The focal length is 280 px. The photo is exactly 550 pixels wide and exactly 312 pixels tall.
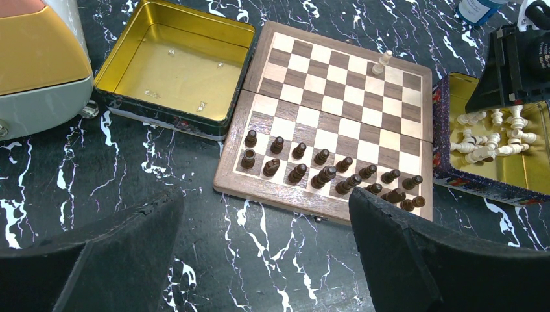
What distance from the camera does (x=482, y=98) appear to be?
1.292 feet

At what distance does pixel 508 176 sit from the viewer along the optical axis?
43.1cm

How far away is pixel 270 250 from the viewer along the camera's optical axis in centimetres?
34.6

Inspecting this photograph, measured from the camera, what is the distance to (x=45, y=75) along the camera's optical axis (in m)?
0.27

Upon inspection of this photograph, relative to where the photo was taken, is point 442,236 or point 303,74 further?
point 303,74

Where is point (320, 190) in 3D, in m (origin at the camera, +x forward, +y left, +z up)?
(0.358, -0.065, -0.040)

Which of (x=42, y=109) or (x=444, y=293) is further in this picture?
(x=42, y=109)

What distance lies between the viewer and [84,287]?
69mm

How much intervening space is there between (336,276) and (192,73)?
345mm

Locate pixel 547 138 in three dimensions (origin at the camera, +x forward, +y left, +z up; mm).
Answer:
(417, -418, 30)

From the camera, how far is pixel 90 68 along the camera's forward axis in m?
0.29

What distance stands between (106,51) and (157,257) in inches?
16.27

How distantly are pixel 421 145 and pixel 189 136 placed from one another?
33.1 cm

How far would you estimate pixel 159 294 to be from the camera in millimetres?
118

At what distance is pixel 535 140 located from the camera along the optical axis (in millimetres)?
433

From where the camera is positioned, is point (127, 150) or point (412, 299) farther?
point (127, 150)

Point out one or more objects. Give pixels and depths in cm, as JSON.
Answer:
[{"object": "board", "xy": [337, 97], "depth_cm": 41.3}, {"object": "light tan chessmen", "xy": [493, 140], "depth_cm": 43.5}, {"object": "dark brown chessmen", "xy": [324, 174], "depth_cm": 32.9}]

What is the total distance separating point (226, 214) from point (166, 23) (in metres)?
0.31
